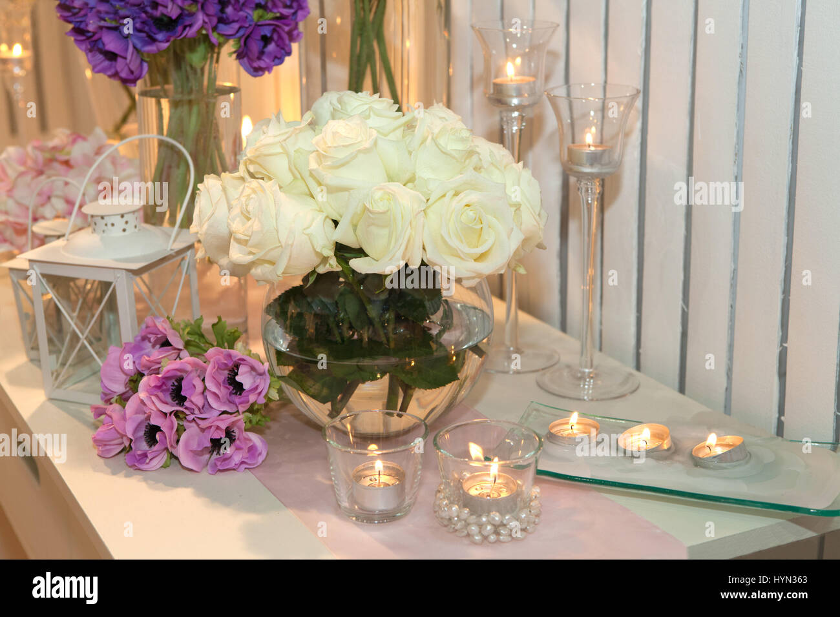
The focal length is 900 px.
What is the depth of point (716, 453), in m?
0.764
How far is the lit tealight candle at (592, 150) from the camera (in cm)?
87.8
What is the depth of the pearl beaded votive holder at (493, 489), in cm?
69.4
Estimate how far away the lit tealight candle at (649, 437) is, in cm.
79.7
